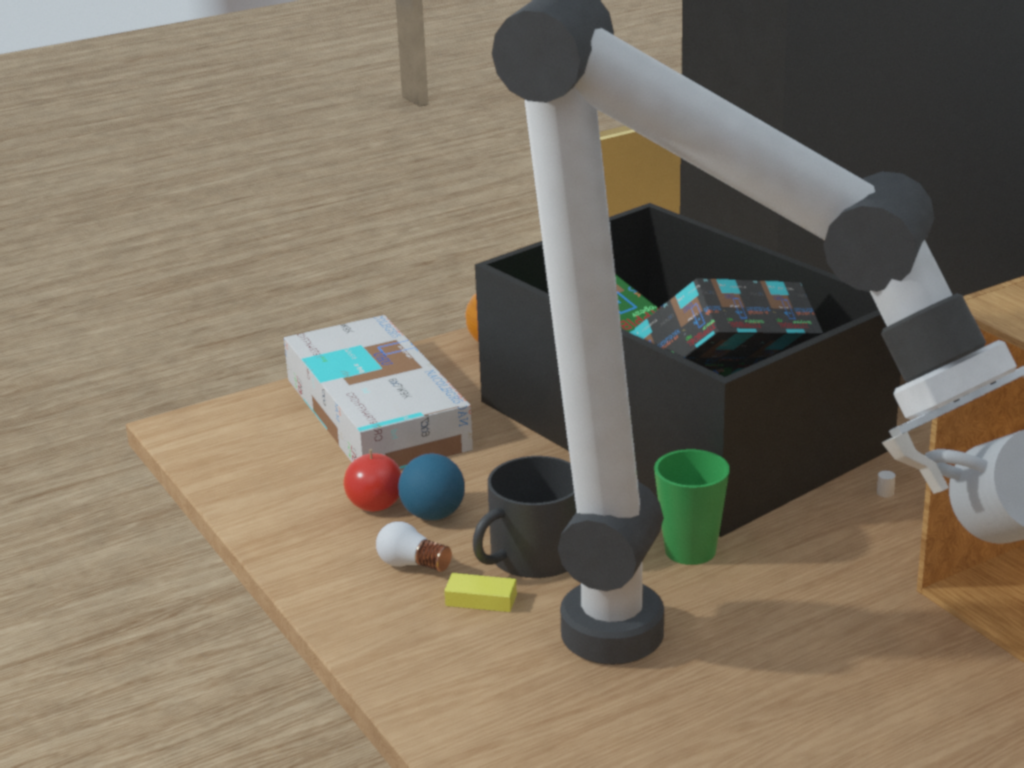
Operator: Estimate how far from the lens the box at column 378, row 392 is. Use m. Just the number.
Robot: 1.84
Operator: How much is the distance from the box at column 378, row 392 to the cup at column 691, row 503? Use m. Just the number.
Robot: 0.42
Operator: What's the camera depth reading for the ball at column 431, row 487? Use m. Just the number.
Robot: 1.68
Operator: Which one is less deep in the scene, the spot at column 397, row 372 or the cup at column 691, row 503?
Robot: cup at column 691, row 503
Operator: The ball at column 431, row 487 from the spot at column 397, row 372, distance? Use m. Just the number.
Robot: 0.24
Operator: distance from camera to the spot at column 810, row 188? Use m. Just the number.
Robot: 1.30
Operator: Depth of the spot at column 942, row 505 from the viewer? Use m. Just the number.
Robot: 1.54
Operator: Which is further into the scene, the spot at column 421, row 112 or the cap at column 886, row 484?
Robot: spot at column 421, row 112
